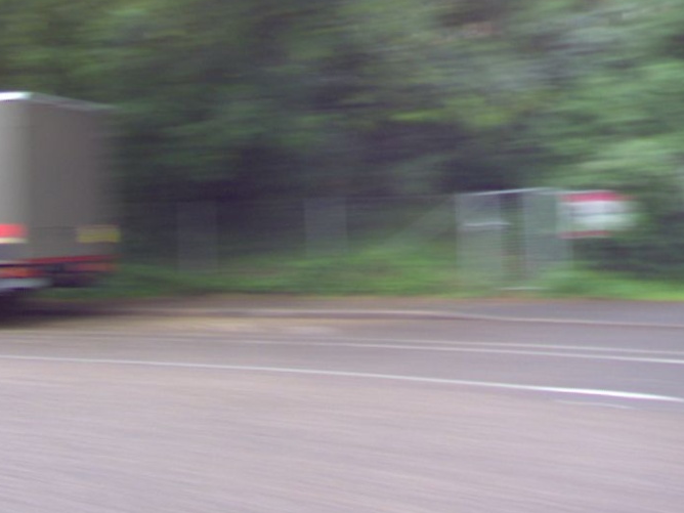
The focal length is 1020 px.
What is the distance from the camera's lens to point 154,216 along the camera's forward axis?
64.2ft

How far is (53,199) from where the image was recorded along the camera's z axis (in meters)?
14.9

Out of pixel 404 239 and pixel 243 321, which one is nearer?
pixel 243 321

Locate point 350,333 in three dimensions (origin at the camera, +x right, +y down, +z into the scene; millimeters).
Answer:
(142, 930, 12996)

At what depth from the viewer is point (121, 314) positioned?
16.4m

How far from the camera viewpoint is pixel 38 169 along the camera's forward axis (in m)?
14.7

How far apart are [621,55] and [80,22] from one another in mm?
10375

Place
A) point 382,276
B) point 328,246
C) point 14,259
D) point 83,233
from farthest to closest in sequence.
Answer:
point 328,246 > point 382,276 > point 83,233 > point 14,259

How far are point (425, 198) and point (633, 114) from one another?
431 centimetres

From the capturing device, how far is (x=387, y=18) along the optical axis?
14386 mm

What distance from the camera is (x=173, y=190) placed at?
19.5 m

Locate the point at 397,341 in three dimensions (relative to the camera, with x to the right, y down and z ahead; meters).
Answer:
(0.66, 0.93, 11.64)

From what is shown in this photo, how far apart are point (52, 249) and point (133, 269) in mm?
4473

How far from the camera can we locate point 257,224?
64.0 feet

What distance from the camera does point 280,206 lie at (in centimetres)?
1872

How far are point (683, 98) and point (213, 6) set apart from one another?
10.2 meters

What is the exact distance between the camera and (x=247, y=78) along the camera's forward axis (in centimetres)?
1696

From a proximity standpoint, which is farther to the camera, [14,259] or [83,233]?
[83,233]

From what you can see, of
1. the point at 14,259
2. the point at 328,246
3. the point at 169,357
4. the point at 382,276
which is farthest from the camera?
the point at 328,246

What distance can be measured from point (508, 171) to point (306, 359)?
10811 mm

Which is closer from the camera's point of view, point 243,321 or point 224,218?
point 243,321

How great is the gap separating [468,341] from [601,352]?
1915 millimetres

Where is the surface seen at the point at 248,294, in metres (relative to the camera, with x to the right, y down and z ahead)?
(-1.48, 0.59, 17.34)
